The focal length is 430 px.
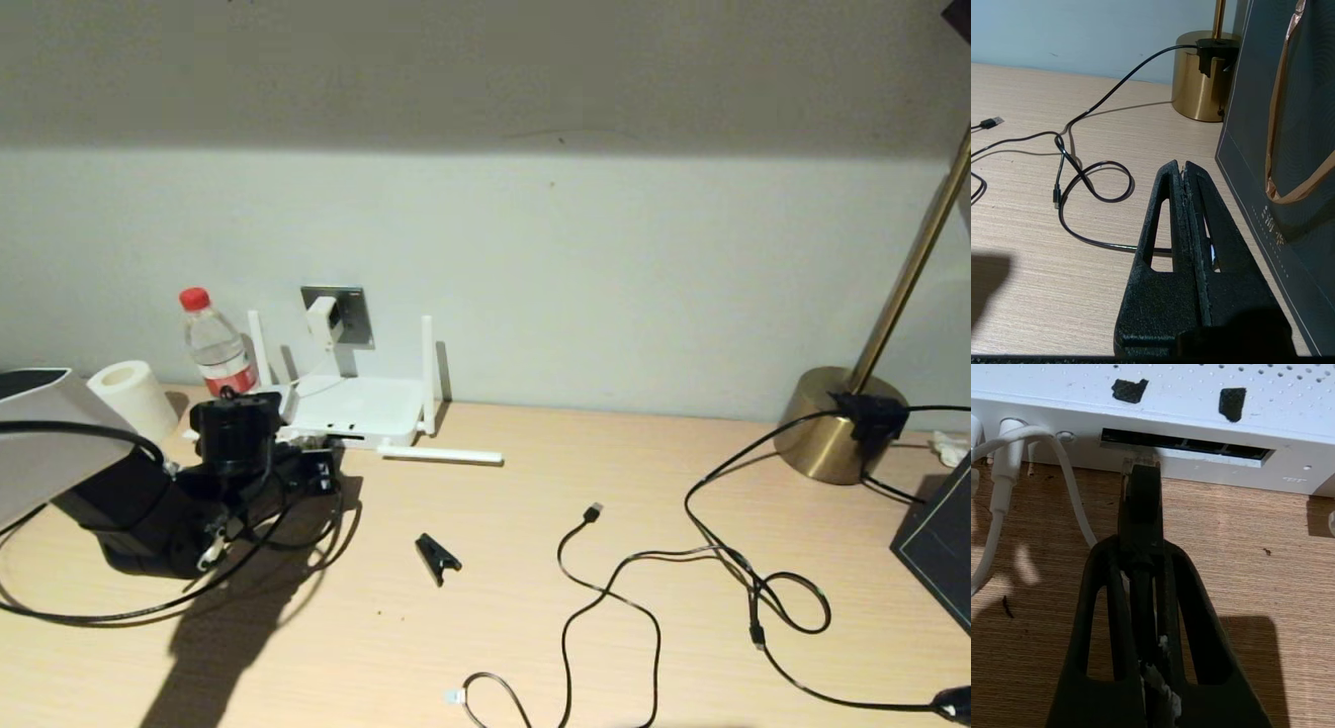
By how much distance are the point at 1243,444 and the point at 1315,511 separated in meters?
0.047

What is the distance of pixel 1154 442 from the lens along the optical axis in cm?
14.2

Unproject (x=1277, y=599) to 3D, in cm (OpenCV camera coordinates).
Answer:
(4.1, 1.8, 15.1)

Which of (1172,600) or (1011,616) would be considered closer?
(1172,600)

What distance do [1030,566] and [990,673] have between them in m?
0.036

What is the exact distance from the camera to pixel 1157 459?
0.147 m

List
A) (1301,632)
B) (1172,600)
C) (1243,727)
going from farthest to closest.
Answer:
(1301,632), (1172,600), (1243,727)

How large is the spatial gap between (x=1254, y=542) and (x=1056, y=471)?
7.5cm

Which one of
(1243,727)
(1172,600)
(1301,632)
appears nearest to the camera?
(1243,727)

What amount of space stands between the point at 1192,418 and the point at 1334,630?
84 millimetres

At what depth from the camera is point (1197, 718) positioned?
0.075 metres

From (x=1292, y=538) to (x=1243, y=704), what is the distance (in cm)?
9.3

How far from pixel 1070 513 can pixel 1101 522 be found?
1.1 cm

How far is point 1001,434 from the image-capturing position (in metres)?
0.123

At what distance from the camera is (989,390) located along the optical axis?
11.9 centimetres

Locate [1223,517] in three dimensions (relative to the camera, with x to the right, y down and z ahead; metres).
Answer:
(0.024, -0.010, 0.159)

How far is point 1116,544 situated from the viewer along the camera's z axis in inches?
4.44

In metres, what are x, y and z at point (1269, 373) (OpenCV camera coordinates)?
(0.035, -0.052, 0.139)

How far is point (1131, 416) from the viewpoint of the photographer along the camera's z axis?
0.126m

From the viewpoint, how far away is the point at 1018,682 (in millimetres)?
126

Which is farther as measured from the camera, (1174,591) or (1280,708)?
(1280,708)

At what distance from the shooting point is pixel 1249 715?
3.02 inches

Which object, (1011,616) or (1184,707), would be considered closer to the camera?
(1184,707)
